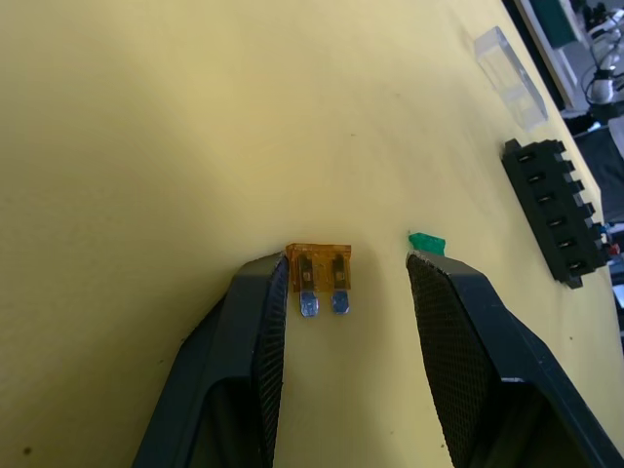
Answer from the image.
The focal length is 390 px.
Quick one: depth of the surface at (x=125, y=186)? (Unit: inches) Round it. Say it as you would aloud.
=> three inches
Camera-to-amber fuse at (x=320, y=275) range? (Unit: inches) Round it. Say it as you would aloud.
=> four inches
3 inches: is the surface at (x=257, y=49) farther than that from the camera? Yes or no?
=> yes
